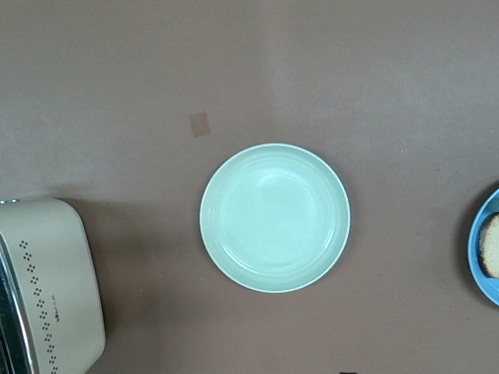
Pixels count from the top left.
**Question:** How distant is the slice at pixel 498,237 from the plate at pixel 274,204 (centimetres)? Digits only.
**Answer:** 30.3

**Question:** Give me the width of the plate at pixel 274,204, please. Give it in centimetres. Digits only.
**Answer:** 19.9

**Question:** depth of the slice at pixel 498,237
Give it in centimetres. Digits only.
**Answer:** 50.7

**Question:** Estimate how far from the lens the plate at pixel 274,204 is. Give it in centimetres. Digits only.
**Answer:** 52.1

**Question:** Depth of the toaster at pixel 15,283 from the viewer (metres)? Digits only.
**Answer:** 0.380

